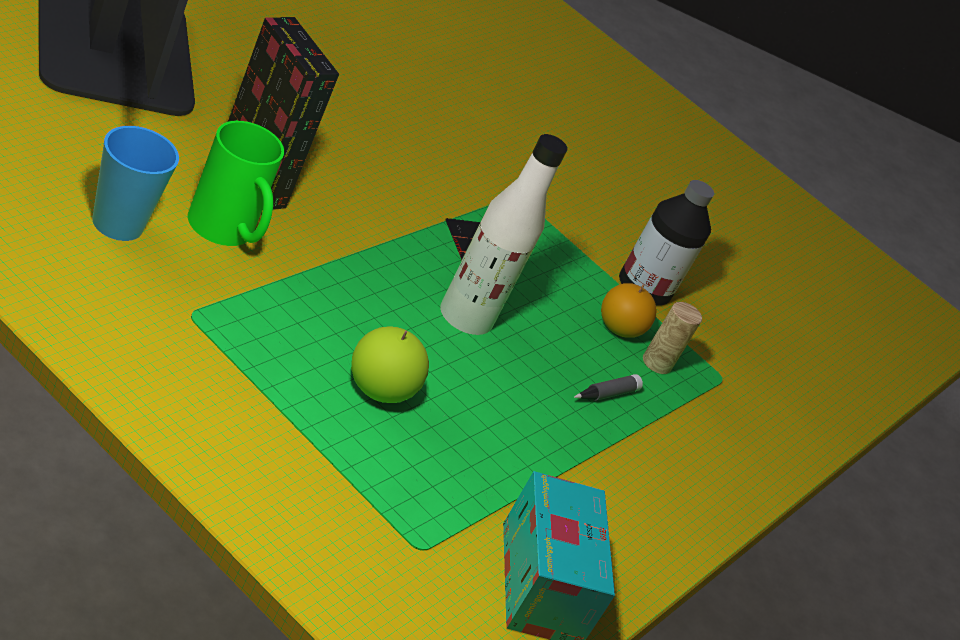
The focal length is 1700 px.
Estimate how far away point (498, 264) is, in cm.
171.2
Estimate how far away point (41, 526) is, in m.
2.575
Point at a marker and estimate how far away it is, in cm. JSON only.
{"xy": [611, 388], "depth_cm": 176.5}
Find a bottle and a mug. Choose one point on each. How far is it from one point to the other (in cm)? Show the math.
Bottle: pixel (670, 243), depth ~ 188.5 cm
Mug: pixel (236, 185), depth ~ 167.9 cm
Offset in the image plane ~ 45.4 cm
Depth offset = 188.5 - 167.9 = 20.6 cm
Distance = sqrt(offset in the image plane**2 + depth offset**2) = sqrt(45.4**2 + 20.6**2) = 49.9 cm
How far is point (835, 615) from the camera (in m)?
3.118
